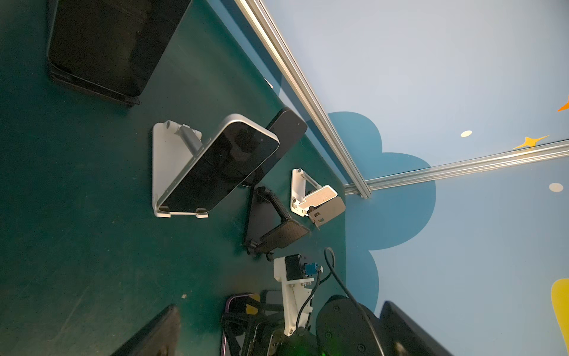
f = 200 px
**Panning which way, left or right, would be a mistake if you want the white stand at (166,166) centred in the shot?
1: right
2: left**
1

**From the wrist camera's view, if the gripper slides left, is it moving away from or toward the silver-framed phone at (221,173)?
1: toward
2: away from**
1

